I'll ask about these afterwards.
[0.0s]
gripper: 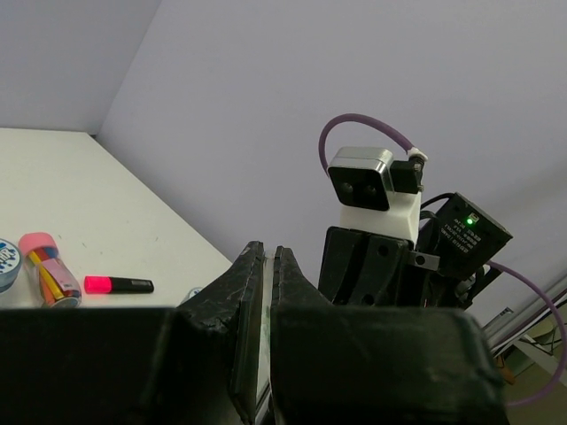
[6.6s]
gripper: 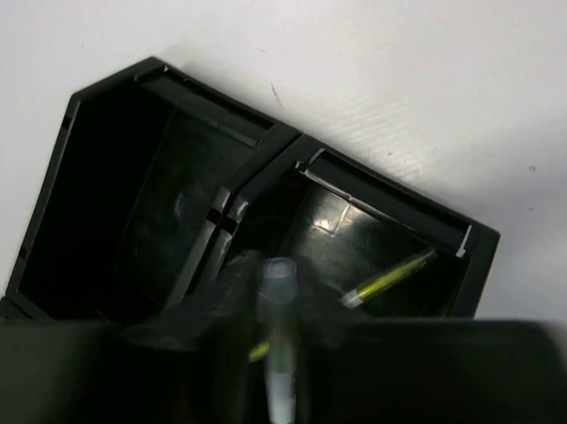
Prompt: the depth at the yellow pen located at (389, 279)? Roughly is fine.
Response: 0.23m

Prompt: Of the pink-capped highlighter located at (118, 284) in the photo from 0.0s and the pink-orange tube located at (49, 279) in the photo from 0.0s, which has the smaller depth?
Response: the pink-orange tube

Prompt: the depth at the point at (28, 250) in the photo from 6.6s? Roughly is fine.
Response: 0.24m

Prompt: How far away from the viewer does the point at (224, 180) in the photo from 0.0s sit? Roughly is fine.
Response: 0.81m

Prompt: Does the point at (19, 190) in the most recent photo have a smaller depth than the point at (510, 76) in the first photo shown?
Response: yep

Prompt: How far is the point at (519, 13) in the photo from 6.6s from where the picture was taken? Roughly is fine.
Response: 0.21m

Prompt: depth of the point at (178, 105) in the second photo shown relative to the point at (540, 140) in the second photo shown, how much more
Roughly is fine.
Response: 0.03m

